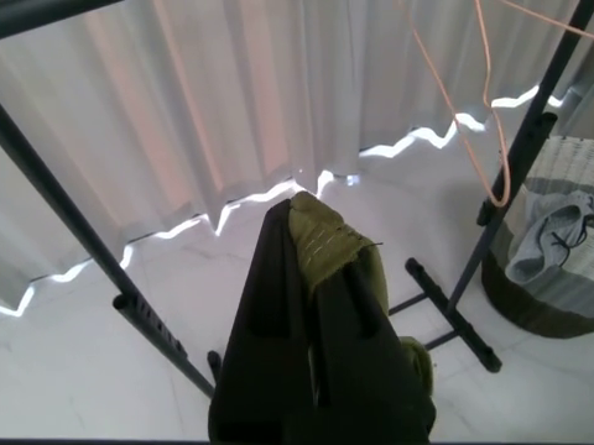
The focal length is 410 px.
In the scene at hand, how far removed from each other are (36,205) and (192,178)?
48.2 centimetres

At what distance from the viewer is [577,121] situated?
158.8 cm

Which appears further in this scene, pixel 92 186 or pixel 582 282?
pixel 92 186

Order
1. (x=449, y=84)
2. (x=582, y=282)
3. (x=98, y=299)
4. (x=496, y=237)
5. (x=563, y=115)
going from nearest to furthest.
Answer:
1. (x=582, y=282)
2. (x=496, y=237)
3. (x=98, y=299)
4. (x=449, y=84)
5. (x=563, y=115)

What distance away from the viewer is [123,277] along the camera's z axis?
1.754ft

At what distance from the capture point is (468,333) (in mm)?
1210

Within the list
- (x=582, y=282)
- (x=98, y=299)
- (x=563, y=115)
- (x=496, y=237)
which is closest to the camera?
(x=582, y=282)

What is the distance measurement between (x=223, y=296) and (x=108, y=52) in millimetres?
811

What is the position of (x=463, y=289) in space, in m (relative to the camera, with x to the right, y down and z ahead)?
(0.452, 0.184, 1.137)

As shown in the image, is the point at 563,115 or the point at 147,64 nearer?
the point at 147,64

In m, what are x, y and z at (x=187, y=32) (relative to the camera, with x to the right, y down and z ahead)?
(-0.281, -0.491, 1.020)

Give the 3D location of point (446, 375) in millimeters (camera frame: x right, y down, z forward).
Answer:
(418, 431, 1168)

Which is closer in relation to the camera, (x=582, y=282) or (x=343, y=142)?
(x=582, y=282)

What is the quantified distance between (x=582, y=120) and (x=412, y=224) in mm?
744

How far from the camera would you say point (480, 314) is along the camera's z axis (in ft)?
4.163

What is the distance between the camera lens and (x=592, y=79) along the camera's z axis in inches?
62.15

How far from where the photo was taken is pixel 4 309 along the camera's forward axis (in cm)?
136.0

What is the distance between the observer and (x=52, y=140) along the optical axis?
3.493ft

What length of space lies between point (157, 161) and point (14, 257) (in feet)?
1.998

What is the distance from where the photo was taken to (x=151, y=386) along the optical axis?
1.189 metres

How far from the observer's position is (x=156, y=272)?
4.697ft

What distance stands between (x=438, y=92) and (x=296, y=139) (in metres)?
0.590

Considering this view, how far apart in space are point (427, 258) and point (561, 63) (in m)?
0.859
